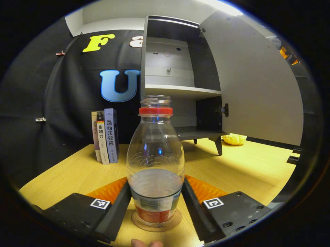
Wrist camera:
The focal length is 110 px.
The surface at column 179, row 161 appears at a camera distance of 0.10 metres.
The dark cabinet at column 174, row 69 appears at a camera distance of 0.68 metres.
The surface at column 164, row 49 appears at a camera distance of 0.67 metres.
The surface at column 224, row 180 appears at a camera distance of 0.28 metres.
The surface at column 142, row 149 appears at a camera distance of 0.09 metres.
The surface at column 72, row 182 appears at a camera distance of 0.21 metres.
